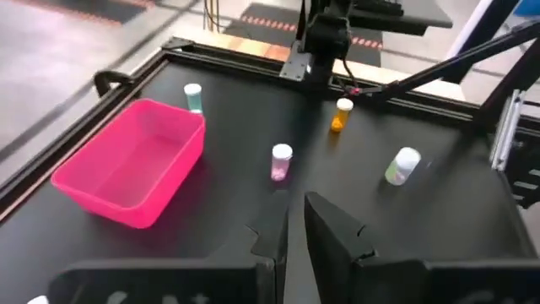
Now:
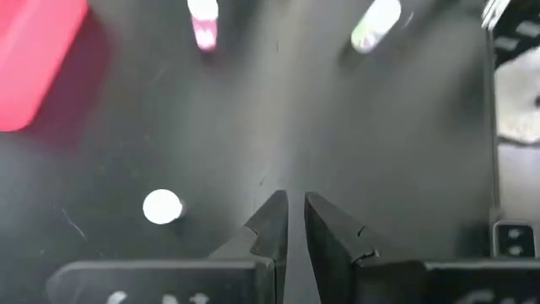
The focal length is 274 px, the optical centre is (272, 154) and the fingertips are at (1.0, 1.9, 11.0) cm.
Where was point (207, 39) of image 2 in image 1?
[279, 173]
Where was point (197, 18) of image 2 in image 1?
[276, 157]
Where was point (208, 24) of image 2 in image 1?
[283, 162]
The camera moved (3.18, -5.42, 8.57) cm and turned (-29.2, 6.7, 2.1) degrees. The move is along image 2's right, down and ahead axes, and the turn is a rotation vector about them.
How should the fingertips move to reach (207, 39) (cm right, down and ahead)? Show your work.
Match in image 1: (279, 173)
Lens distortion: small
Without the rotation = (279, 173) rotated by (29.2, -6.7, -2.1) degrees = (243, 25)
Shift in x = 243 - 207 = 36 px
Pixels from centre = 243 - 272 = -29 px
Depth = (focal length * move right - pixels from centre * move ahead) / shift = (274 * 3.18 - (-29) * 8.57) / 36 = (871.32 - (-248.53)) / 36 = 1119.85 / 36 = 31.1 cm
Right of the camera: about -7.5 cm
Down from the camera: about -13.2 cm
From the fingertips = (right, down, depth) - fingertips = (-7.5, -13.2, 31.1) - (1.0, 1.9, 11.0) = (-8.5, -15.1, 20.1) cm
Between the fingers? no
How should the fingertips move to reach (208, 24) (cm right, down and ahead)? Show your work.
Match in image 1: (283, 162)
Lens distortion: small
Without the rotation = (283, 162) rotated by (29.2, -6.7, -2.1) degrees = (247, 11)
Shift in x = 247 - 208 = 39 px
Pixels from centre = 247 - 272 = -25 px
Depth = (focal length * move right - pixels from centre * move ahead) / shift = (274 * 3.18 - (-25) * 8.57) / 39 = (871.32 - (-214.25)) / 39 = 1085.57 / 39 = 27.8 cm
Right of the camera: about -6.5 cm
Down from the camera: about -13.3 cm
From the fingertips = (right, down, depth) - fingertips = (-6.5, -13.3, 27.8) - (1.0, 1.9, 11.0) = (-7.5, -15.2, 16.8) cm
Between the fingers? no
